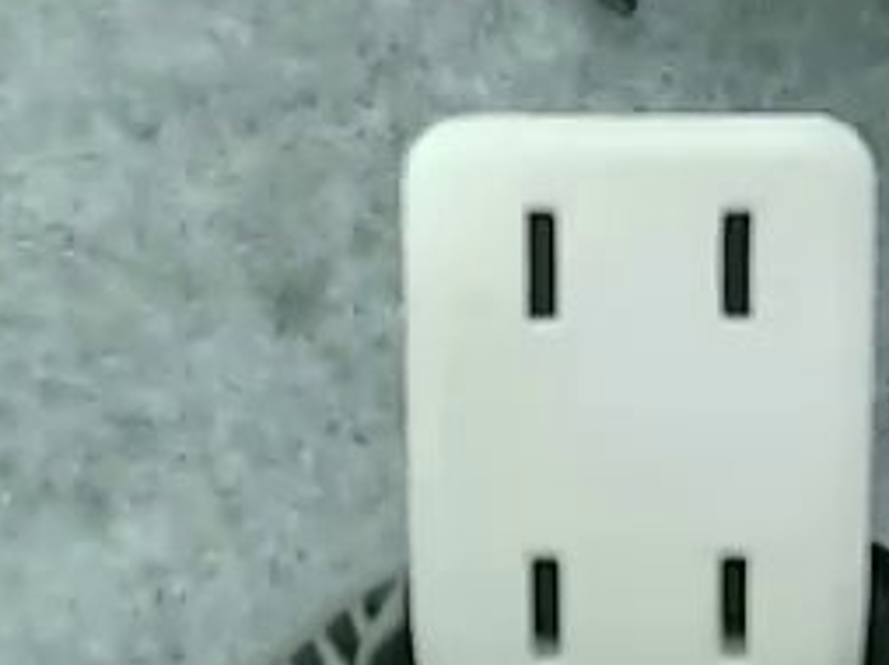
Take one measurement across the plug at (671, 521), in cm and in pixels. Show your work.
Real size ≈ 3.2 cm
Opposite edges: (411, 521), (866, 521)
Apparent size = 866 - 411 = 455 px
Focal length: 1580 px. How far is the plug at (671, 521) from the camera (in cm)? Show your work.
Depth = focal length × real size / apparent size = 1580 × 3.2 / 455 = 11.1 cm
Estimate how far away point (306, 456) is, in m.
0.21
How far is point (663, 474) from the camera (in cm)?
10.9
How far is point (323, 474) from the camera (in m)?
0.21
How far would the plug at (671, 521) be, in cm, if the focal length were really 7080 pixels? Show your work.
Depth = focal length × real size / apparent size = 7080 × 3.2 / 455 = 49.8 cm
